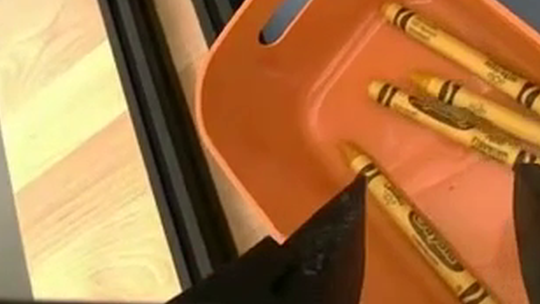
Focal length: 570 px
Prompt: From this vantage point, how far off is the surface at (430, 64)?
A. 15.1 centimetres
B. 22.3 centimetres
Response: B.

Prompt: camera to the surface at (184, 9) distance pls
A. 43.3 centimetres
B. 30.5 centimetres
Response: B.

Prompt: Please estimate how far the surface at (430, 64) lies from the surface at (412, 53).
Response: 0.9 centimetres

Prompt: I'm wondering how far the surface at (111, 55) is from the surface at (113, 50).
A. 4.7 centimetres
B. 2.0 centimetres
C. 1.3 centimetres
D. 3.1 centimetres
Response: D.

Prompt: I want to know how far the surface at (111, 55) is from the camera.
A. 21.0 centimetres
B. 34.0 centimetres
C. 89.0 centimetres
D. 55.0 centimetres
Response: B.

